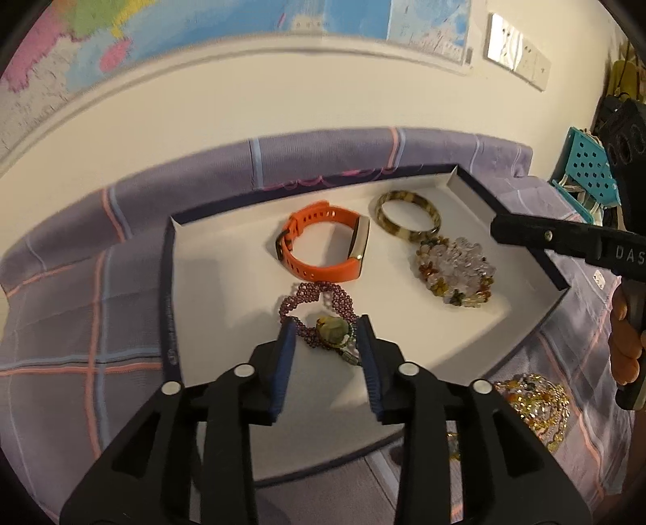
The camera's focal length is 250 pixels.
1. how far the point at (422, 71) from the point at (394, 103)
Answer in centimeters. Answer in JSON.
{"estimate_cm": 6.2}
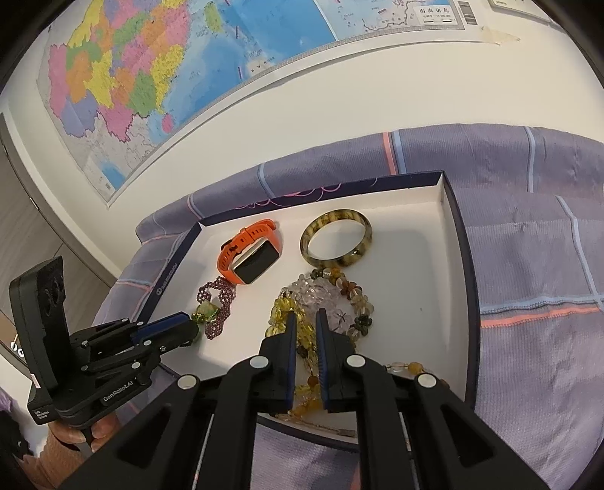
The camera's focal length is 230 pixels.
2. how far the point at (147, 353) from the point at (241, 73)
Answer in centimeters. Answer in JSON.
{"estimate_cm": 29.5}
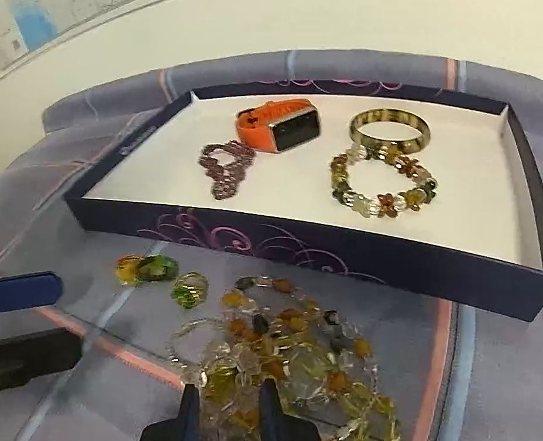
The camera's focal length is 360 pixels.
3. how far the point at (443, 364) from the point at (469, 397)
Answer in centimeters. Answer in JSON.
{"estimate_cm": 1.8}
